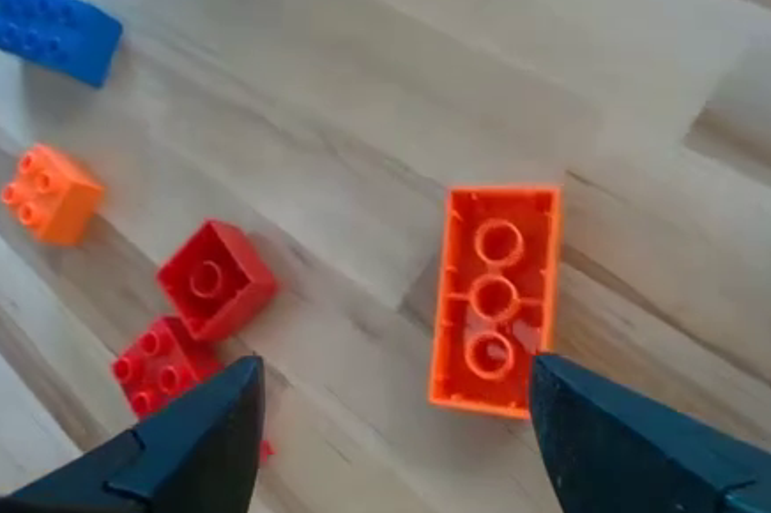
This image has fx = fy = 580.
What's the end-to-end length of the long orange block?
6.4 cm

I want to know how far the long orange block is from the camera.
16.9 cm

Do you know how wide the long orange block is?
3.3 cm

